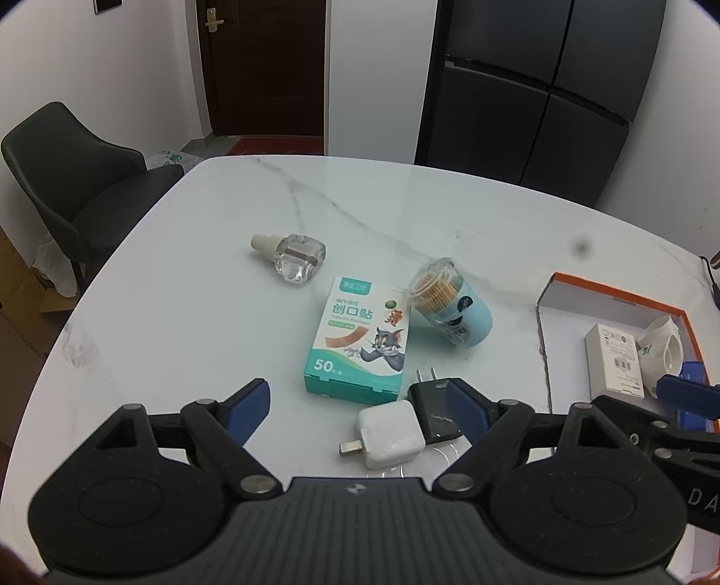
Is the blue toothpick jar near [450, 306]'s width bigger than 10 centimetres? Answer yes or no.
no
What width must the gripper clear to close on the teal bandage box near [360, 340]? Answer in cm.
6.7 centimetres
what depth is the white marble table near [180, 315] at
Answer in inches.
11.2 inches
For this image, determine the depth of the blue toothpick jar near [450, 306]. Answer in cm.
24.6 centimetres
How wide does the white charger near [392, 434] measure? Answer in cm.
5.5 centimetres
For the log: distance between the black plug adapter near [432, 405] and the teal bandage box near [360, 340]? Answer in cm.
7.1 centimetres
